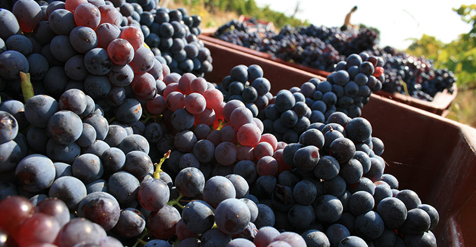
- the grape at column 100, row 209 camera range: 15.5 cm
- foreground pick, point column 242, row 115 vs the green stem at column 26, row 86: the green stem at column 26, row 86
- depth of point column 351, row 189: 19.3 cm
